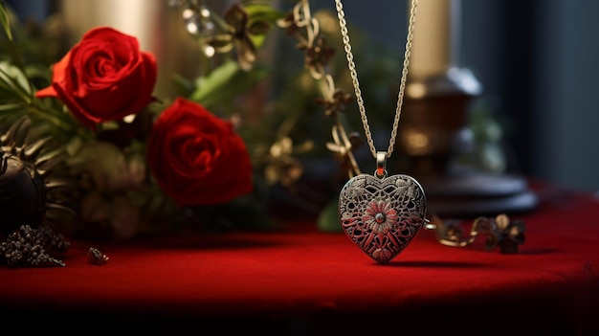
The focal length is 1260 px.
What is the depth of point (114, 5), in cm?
70.5
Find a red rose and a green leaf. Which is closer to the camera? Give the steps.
Red rose: at (103, 78), depth ≈ 60.6 cm
Green leaf: at (227, 83), depth ≈ 68.3 cm
Comparison: 60.6 < 68.3
Closer: red rose
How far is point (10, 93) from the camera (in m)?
0.616
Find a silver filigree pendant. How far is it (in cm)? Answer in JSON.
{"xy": [382, 213], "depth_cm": 55.7}
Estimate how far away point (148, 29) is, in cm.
70.4
